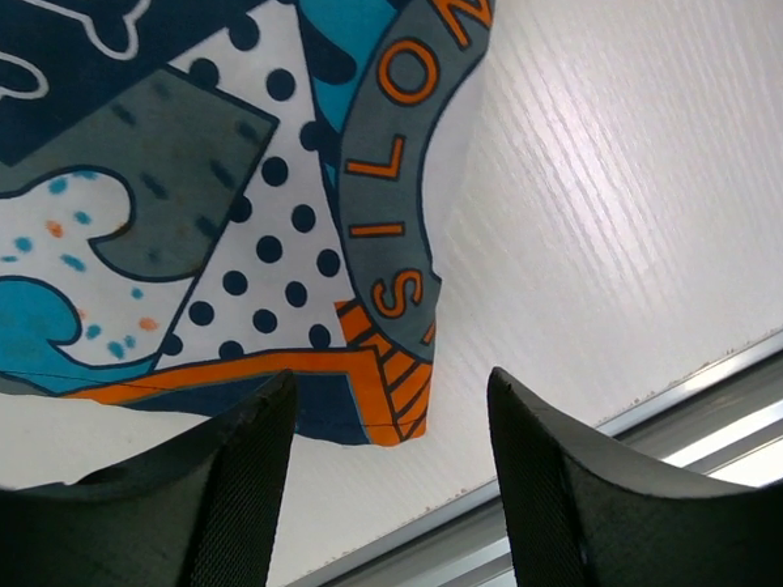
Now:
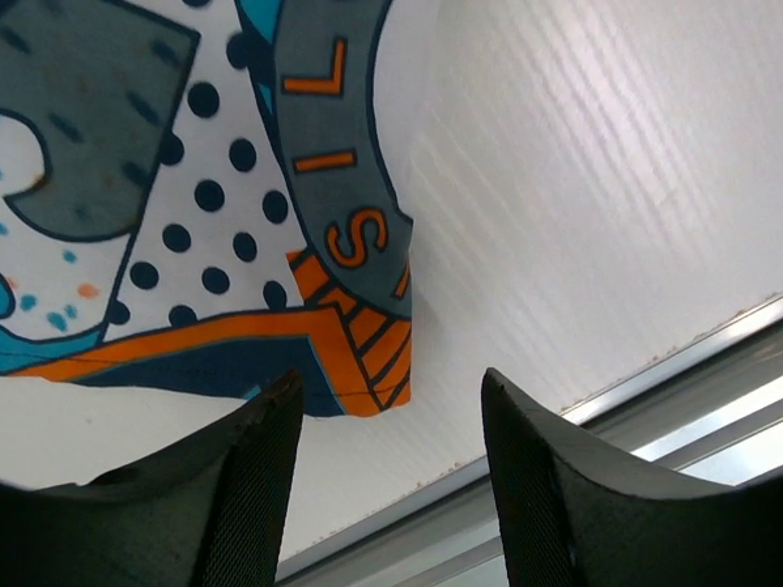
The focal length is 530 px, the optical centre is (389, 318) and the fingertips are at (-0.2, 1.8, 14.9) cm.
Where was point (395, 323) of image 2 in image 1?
[420, 366]
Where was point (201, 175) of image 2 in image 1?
[264, 232]
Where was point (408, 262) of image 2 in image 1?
[435, 314]
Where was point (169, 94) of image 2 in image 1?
[245, 165]
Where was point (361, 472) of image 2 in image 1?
[377, 497]
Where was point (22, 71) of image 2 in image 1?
[126, 139]
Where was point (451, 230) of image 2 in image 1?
[472, 287]
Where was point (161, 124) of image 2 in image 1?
[235, 188]
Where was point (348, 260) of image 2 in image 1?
[389, 311]
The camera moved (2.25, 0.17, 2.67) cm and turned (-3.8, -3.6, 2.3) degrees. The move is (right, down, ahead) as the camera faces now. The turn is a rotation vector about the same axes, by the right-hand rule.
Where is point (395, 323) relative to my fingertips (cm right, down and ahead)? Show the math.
In image 1: (420, 366)
Lens distortion: small
Corrected for the turn = (420, 366) rotated by (3.8, 3.6, -2.3) degrees = (455, 329)
Parallax in x = 455 - 395 = 60 px
Pixels from centre = 455 - 389 = 66 px
Depth = (focal length · move right - pixels from centre · move ahead) / parallax = (530 · 2.25 - 66 · 2.67) / 60 = (1192.5 - 176.22) / 60 = 1016.28 / 60 = 16.9 cm
Right of the camera = (x - centre x) · depth / focal length = (395 - 389) · 16.9 / 530 = 0.2 cm
Down from the camera = (y - centre y) · depth / focal length = (323 - 318) · 16.9 / 530 = 0.2 cm
Offset = (right, down, depth) - fingertips = (0.2, 0.2, 16.9) - (-0.2, 1.8, 14.9) = (0.4, -1.6, 2.0) cm
Would closing now pinch that exact spot? no
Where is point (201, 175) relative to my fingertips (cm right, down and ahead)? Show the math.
In image 1: (264, 232)
Lens distortion: small
Corrected for the turn = (264, 232) rotated by (3.8, 3.6, -2.3) degrees = (293, 201)
Parallax in x = 293 - 201 = 92 px
Pixels from centre = 293 - 389 = -96 px
Depth = (focal length · move right - pixels from centre · move ahead) / parallax = (530 · 2.25 - (-96) · 2.67) / 92 = (1192.5 - (-256.32)) / 92 = 1448.82 / 92 = 15.7 cm
Right of the camera = (x - centre x) · depth / focal length = (201 - 389) · 15.7 / 530 = -5.6 cm
Down from the camera = (y - centre y) · depth / focal length = (175 - 318) · 15.7 / 530 = -4.2 cm
Offset = (right, down, depth) - fingertips = (-5.6, -4.2, 15.7) - (-0.2, 1.8, 14.9) = (-5.4, -6.0, 0.8) cm
Would closing now pinch that exact spot? no
